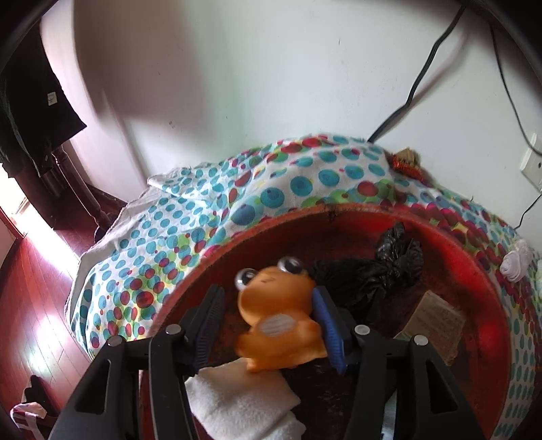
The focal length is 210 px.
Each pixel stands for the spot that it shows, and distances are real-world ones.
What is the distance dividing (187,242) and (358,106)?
34.1 centimetres

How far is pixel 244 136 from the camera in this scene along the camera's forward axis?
386 millimetres

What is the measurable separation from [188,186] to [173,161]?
174 mm

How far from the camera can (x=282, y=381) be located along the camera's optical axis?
3.85 inches

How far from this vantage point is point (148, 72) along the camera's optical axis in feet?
1.06

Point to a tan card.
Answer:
(437, 322)

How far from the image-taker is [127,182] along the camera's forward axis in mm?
796

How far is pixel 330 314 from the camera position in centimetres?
8.8

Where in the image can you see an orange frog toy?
(281, 318)

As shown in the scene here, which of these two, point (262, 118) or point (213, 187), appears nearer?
point (262, 118)

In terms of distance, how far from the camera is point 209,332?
3.30 inches

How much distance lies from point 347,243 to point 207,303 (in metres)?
0.14

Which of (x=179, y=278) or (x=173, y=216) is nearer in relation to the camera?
(x=179, y=278)

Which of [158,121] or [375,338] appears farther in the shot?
[158,121]

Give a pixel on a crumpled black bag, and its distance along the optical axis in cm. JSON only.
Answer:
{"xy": [383, 267], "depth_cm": 13.4}

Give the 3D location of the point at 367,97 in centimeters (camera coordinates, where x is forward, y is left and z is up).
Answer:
(23.2, -14.7, 20.1)

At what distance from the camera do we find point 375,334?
7.0cm

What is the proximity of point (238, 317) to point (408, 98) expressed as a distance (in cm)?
34.6

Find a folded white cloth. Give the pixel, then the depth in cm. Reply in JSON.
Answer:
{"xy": [244, 403], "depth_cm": 7.8}

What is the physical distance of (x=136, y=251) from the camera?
1.073 feet

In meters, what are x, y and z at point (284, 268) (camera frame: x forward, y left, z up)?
(0.130, -0.011, -0.022)

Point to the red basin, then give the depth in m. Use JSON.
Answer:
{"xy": [440, 237], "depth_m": 0.151}
